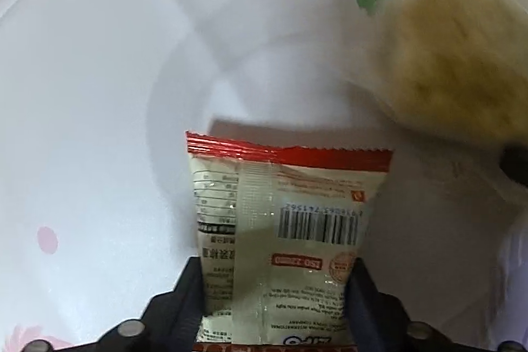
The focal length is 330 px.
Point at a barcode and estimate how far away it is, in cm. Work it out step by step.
Pixel: (300, 225)
Edge pixels: (279, 221), (357, 230)
Size in pixels = √((357 - 279)² + (230 - 221)²) = 79 px
Real size ≈ 2.5 cm
Depth = focal length × real size / size in pixels = 330 × 2.5 / 79 = 10.4 cm
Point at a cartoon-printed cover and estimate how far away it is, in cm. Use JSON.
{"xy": [205, 5], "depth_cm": 11.4}
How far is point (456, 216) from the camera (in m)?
0.120
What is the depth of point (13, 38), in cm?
11.6
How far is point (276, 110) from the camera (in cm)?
11.8
